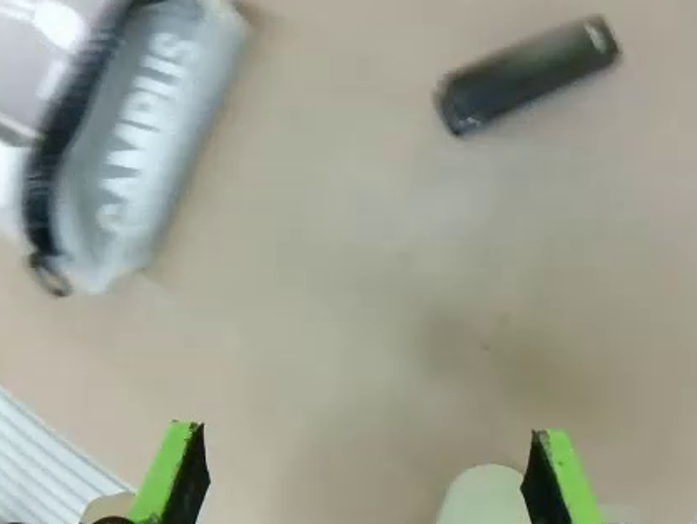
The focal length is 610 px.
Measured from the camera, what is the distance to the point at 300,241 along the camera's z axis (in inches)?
16.93

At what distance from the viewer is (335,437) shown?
0.439m

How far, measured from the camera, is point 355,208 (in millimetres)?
414

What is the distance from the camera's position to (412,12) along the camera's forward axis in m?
0.381

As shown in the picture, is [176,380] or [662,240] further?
[176,380]

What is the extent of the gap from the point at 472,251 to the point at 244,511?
28.4 centimetres

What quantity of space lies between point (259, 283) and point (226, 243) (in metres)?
0.040

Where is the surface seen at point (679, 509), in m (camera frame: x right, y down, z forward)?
(0.234, 0.172, 0.360)

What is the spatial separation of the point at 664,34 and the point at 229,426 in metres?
0.424

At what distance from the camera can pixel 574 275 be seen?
0.371 meters

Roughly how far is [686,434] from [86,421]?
1.641 ft

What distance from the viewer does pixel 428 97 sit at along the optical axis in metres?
0.386

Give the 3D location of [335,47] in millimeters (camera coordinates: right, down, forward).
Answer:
(-8, -147, 403)

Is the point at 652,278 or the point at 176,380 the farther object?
the point at 176,380

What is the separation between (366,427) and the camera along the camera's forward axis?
430 mm

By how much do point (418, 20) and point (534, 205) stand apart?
0.465 feet

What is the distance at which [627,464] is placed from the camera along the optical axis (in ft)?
1.217

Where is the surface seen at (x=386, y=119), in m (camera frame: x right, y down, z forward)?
(0.026, -0.094, 0.398)

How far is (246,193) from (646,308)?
11.34 inches

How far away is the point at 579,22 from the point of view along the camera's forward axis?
315mm
